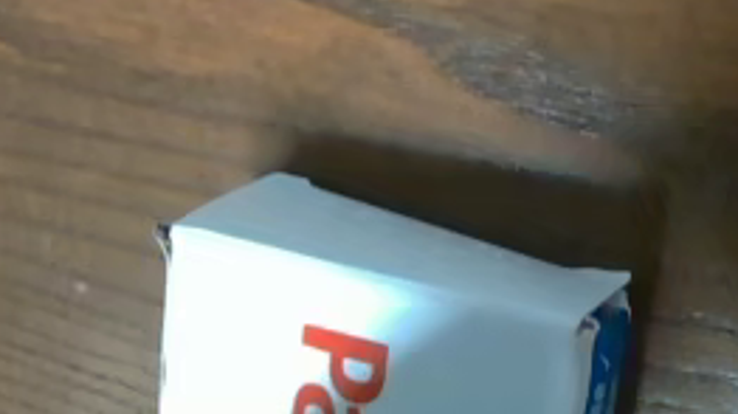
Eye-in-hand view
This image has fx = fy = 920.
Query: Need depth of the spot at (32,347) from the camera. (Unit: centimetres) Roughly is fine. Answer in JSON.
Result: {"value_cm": 15}
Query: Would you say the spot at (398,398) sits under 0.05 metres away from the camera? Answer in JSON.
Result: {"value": false}
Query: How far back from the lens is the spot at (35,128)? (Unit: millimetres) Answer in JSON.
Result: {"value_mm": 147}
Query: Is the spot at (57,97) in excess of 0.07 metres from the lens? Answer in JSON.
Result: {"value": true}
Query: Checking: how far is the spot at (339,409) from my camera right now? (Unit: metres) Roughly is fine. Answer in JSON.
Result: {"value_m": 0.10}
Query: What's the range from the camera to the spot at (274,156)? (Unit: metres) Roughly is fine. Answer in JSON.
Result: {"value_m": 0.13}
